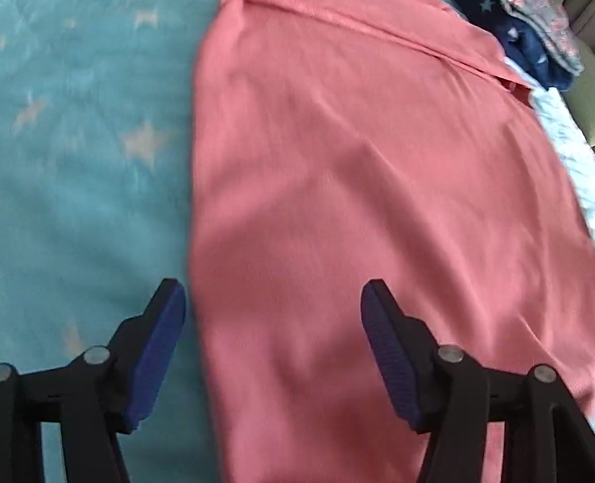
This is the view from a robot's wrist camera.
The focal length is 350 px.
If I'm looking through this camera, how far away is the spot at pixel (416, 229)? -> Around 0.159 metres.
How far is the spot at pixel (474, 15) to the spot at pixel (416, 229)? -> Around 0.465 metres.
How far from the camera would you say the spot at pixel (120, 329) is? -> Around 0.086 metres.
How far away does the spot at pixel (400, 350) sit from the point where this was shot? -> Around 0.086 metres.
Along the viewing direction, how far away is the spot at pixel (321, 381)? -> Around 0.123 metres.
